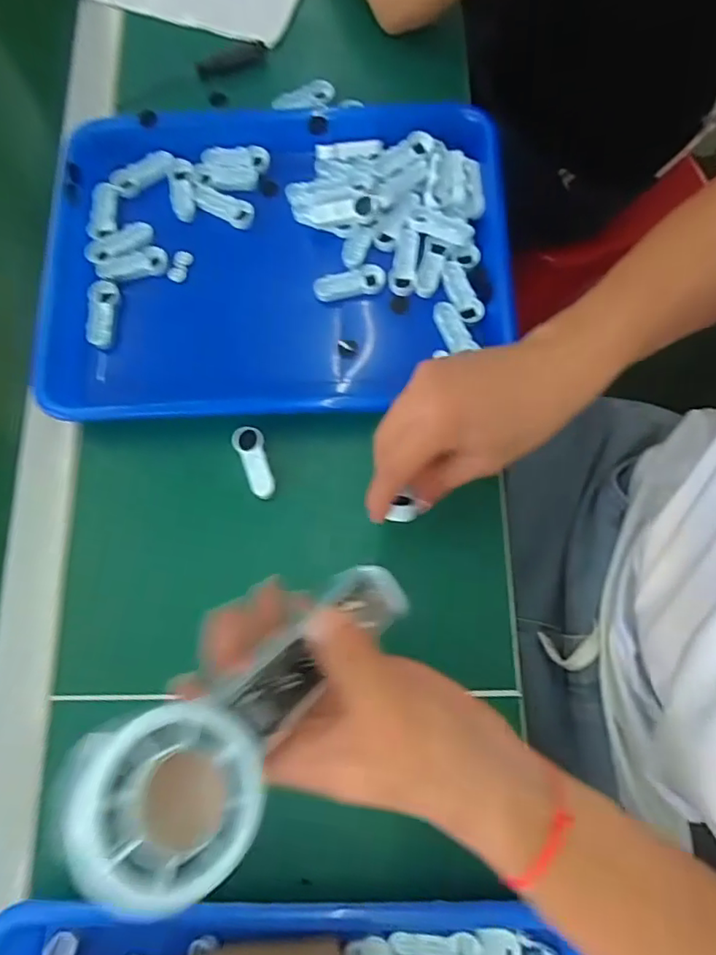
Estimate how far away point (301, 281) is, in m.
0.406
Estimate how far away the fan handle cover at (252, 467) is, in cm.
39.4
